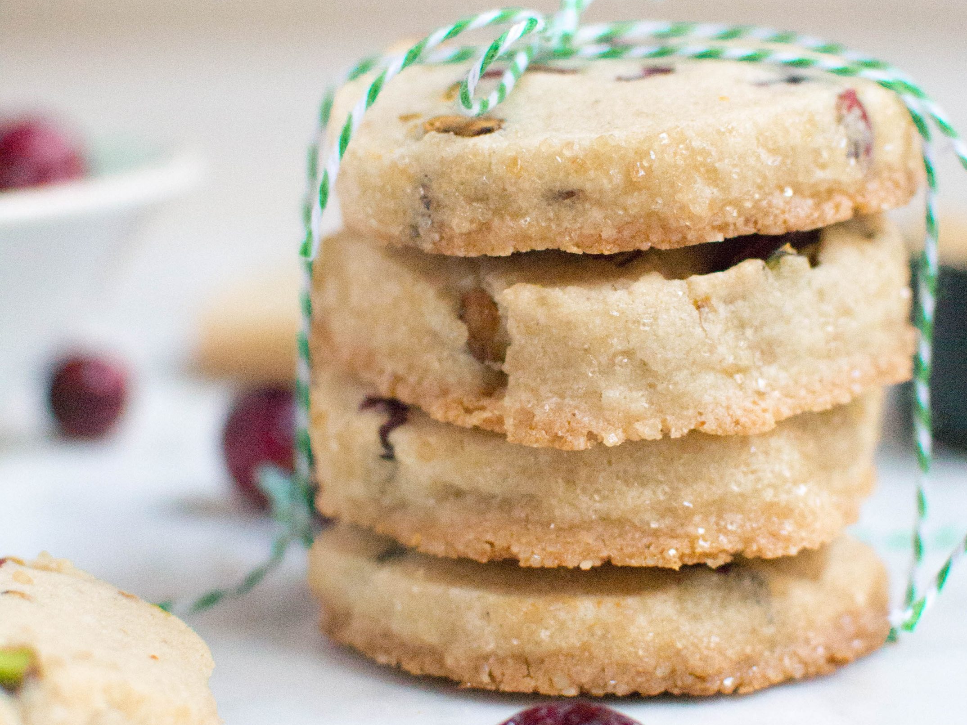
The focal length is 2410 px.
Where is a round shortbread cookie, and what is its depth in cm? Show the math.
Position in the image: (618, 332)
Opposite edges: (313, 337), (909, 332)
Size in the image = √((909 − 313)² + (337 − 332)²) = 596 px
True size ≈ 6.0 cm
Distance from the camera = focal length × true size / size in the image = 2410 × 6.0 / 596 = 24.3 cm
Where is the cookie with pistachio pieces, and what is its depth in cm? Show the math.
Position in the image: (622, 159)
Opposite edges: (342, 169), (917, 143)
Size in the image = √((917 − 342)² + (169 − 143)²) = 576 px
True size ≈ 5.8 cm
Distance from the camera = focal length × true size / size in the image = 2410 × 5.8 / 576 = 24.3 cm
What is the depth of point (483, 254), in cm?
24.4
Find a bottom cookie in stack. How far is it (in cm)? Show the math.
Position in the image: (600, 620)
Opposite edges: (325, 610), (885, 625)
Size in the image = √((885 − 325)² + (625 − 610)²) = 560 px
True size ≈ 5.8 cm
Distance from the camera = focal length × true size / size in the image = 2410 × 5.8 / 560 = 25.0 cm
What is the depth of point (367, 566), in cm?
26.0
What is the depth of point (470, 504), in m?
0.248
